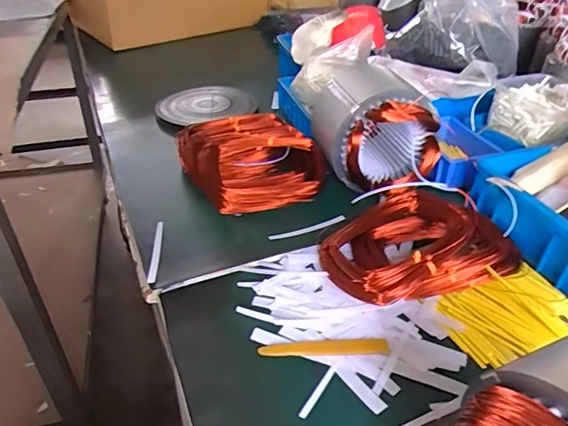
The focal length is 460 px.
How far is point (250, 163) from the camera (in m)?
0.656
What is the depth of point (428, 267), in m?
0.527
